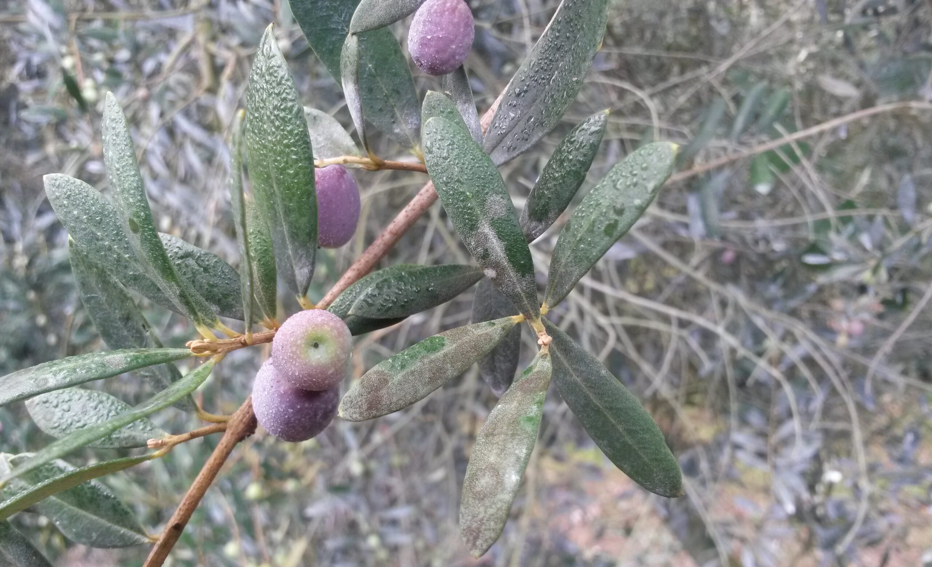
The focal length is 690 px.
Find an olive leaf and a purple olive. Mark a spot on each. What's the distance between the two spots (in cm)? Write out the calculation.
Olive leaf: at (282, 163), depth ~ 13.0 cm
Purple olive: at (291, 406), depth ~ 14.8 cm
Gap across the image ~ 4.9 cm
Depth gap = 14.8 - 13.0 = 1.8 cm
Distance = sqrt(gap across the image**2 + depth gap**2) = sqrt(4.9**2 + 1.8**2) = 5.2 cm
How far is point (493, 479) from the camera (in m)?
0.12
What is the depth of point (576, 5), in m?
0.14
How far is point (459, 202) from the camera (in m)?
0.13
